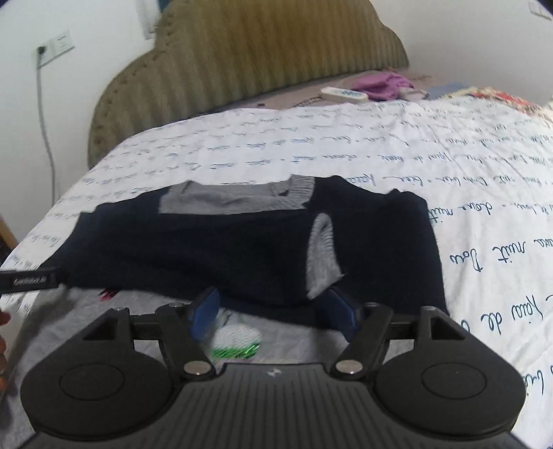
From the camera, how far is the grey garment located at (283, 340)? 6.5 inches
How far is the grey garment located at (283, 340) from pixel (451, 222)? 7.8 inches
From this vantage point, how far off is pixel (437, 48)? 49.5 inches
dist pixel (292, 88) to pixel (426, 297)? 47.1 inches
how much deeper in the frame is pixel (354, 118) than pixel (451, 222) 10.2 inches
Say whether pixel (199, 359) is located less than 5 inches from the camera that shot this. yes
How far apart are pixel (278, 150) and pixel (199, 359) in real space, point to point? 15.1 inches
